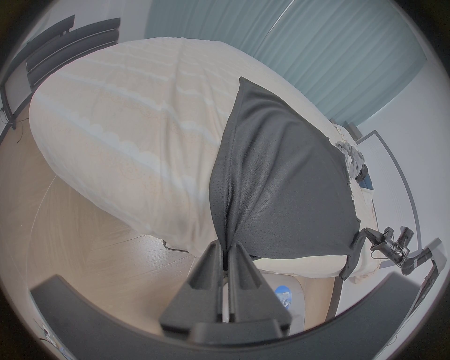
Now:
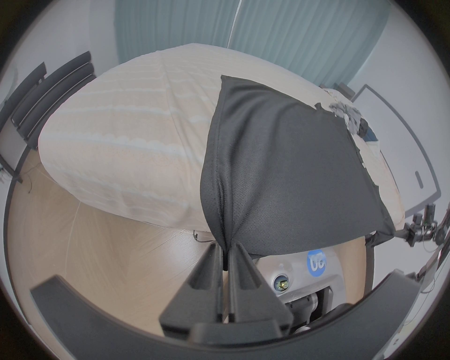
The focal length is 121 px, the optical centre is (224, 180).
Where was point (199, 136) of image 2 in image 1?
[184, 150]
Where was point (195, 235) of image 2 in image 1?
[164, 242]
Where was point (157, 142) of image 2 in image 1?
[132, 144]
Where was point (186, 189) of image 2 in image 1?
[150, 215]
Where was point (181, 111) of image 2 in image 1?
[175, 111]
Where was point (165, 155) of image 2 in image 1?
[135, 165]
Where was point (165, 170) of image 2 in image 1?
[130, 185]
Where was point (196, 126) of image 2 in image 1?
[186, 136]
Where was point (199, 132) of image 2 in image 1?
[186, 144]
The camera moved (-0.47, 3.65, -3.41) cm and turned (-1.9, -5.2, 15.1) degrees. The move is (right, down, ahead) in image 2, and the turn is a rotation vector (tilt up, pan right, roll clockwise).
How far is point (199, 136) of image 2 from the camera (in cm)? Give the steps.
Same point in image 1: (184, 150)
Lens distortion: small
With the camera's turn undone = (184, 150) rotated by (1.9, 5.2, -15.1) degrees = (189, 156)
Shift in y = 156 − 136 = 20 px
Pixels from centre = 156 − 180 = -24 px
Depth = (focal length × move down − pixels from centre × move ahead) / shift = (121 × 3.65 − (-24) × (-3.41)) / 20 = (441.65 − 81.84) / 20 = 359.81 / 20 = 18.0 cm
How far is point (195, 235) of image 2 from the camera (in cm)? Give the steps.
Same point in image 1: (164, 242)
Lens distortion: too large to triangulate
Depth by eye ≈ 47.9 cm
